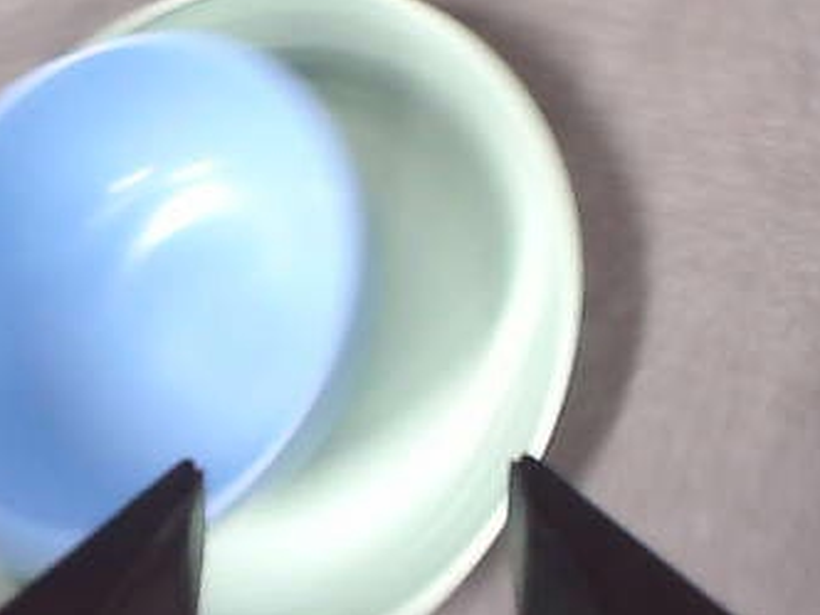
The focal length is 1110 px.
Q1. Is the bowl near column 122, row 282 at a distance of less than 14 centimeters from the tips of the gripper fingers? Return a boolean.
A1. false

Q2. Am I, at my fingertips, closer than 10 centimeters to the plate near column 468, row 282? Return a boolean.
A2. false

